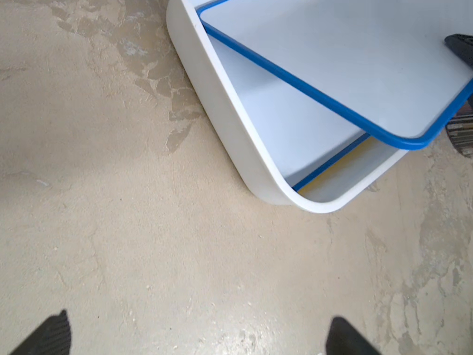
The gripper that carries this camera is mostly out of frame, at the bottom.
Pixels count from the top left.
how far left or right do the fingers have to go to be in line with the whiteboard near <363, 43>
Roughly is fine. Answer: Looks like 140 mm right.
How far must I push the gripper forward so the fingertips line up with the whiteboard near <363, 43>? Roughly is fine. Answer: It's 218 mm.
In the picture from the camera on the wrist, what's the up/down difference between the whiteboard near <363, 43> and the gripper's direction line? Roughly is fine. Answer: The whiteboard near <363, 43> is 47 mm up.
